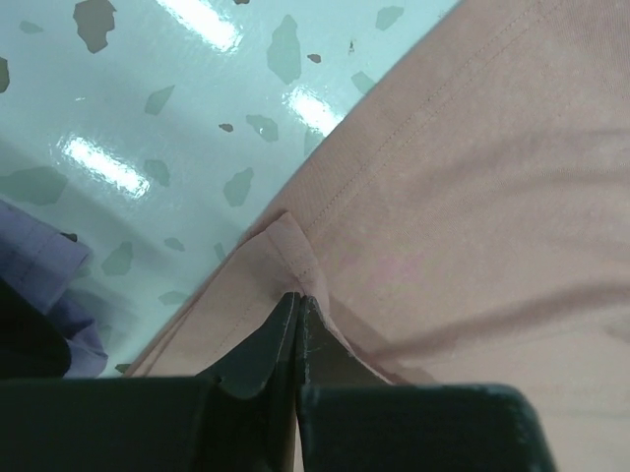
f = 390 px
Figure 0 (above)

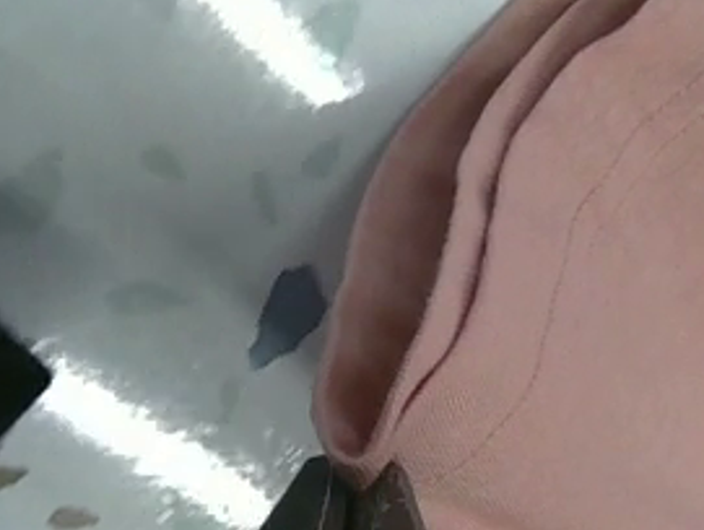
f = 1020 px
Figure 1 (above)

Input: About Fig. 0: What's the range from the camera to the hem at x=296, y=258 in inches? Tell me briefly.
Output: I'd estimate 6.6 inches.
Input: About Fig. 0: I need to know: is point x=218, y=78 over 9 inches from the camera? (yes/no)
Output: No
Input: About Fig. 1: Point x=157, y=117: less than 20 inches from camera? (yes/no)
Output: Yes
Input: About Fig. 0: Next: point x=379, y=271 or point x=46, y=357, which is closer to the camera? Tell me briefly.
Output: Point x=46, y=357 is closest.
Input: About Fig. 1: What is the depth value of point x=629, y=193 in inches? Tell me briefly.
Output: Maybe 8.0 inches.
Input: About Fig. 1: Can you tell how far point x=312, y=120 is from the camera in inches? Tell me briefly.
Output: 7.2 inches, roughly.
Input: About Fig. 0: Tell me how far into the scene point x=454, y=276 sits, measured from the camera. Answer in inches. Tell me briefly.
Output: I'd say 7.5 inches.
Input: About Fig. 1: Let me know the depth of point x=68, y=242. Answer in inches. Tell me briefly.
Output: Somewhere near 6.9 inches.
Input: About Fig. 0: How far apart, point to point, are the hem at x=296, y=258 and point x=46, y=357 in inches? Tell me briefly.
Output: Straight line: 3.7 inches.
